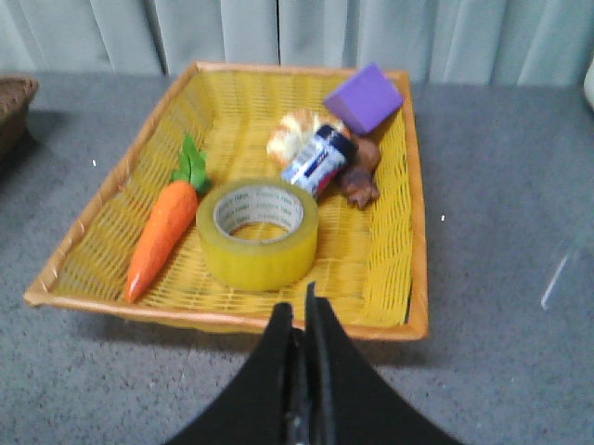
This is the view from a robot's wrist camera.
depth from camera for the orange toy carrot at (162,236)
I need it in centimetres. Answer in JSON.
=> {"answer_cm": 41.6}
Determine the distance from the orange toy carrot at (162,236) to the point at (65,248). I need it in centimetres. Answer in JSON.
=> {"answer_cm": 8.2}
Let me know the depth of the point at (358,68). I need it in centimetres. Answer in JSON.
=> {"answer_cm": 71.0}
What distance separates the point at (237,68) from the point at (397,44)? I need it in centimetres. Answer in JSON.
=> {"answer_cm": 25.3}
